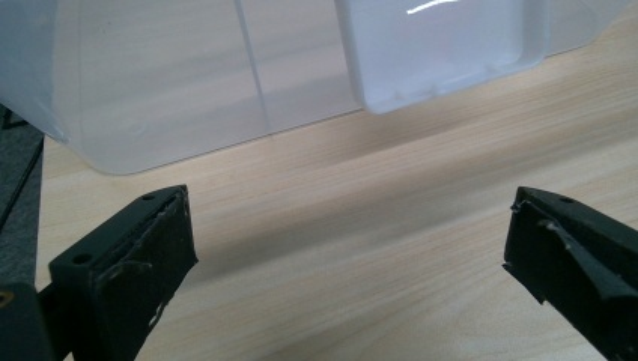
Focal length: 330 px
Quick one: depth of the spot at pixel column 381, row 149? 0.164 m
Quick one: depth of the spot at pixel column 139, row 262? 0.068 m
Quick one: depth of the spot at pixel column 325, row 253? 0.142 m
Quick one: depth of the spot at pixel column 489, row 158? 0.160 m
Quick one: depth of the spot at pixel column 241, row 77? 0.184 m
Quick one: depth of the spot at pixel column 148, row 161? 0.162 m
